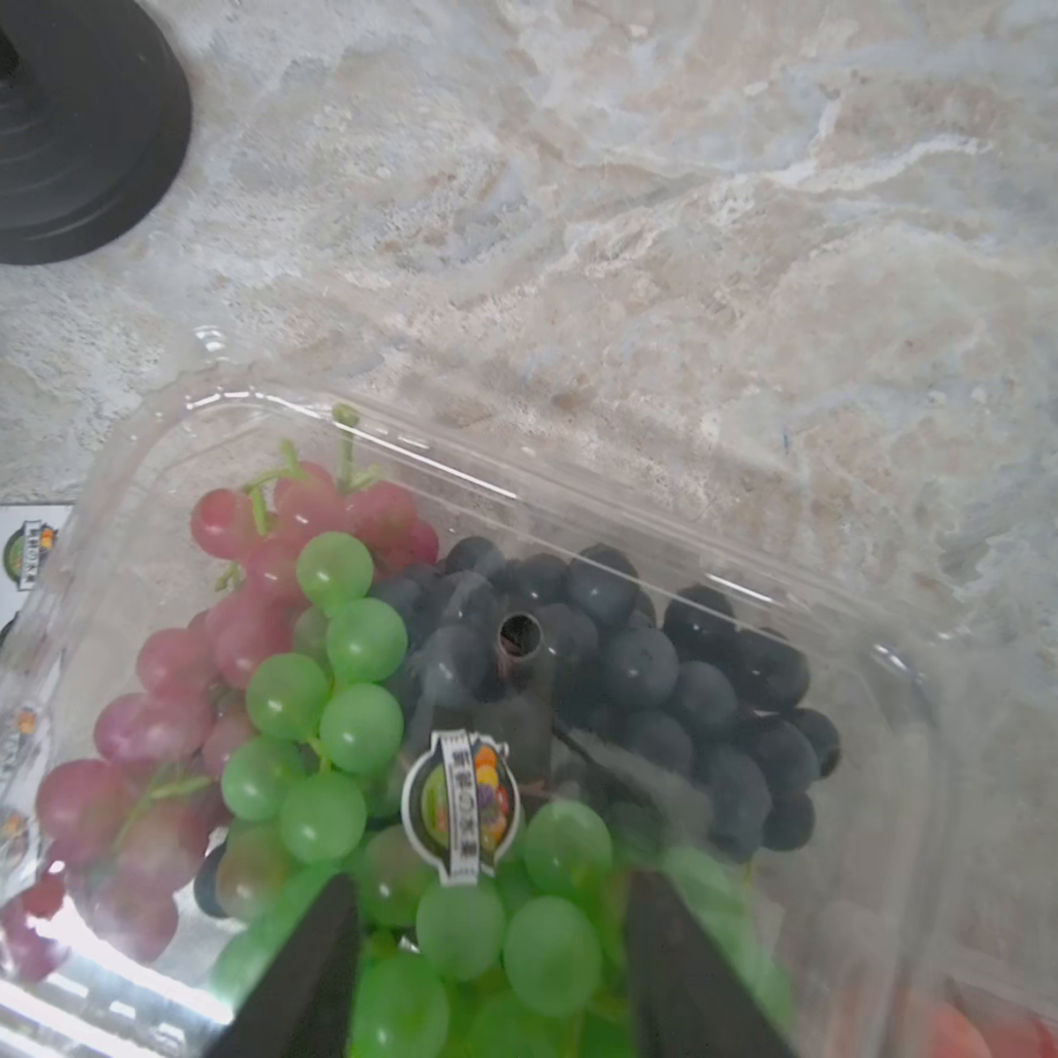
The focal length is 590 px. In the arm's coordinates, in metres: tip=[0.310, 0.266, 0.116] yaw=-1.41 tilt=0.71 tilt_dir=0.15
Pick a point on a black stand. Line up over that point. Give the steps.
Black stand: at (31, 122)
Where the gripper would land: (493, 882)
Offset right in the picture ~ -0.170 m
Offset up in the picture ~ 0.221 m
Picture right, in the arm's axes = (cos(yaw), sin(yaw)) = (cos(-1.41), sin(-1.41)) = (0.160, -0.987)
Picture up, in the arm's axes = (-sin(yaw), cos(yaw)) = (0.987, 0.160)
Move = offset right * picture right + offset up * picture up = -0.170 * (0.160, -0.987) + 0.221 * (0.987, 0.160) = (0.191, 0.203) m
Target = tip + move = (0.310, 0.266) + (0.191, 0.203) = (0.501, 0.469) m
Length of the move = sqrt(0.191**2 + 0.203**2) = 0.279 m
Lined up already (within 0.02 m)? 0.279 >= 0.02, so no
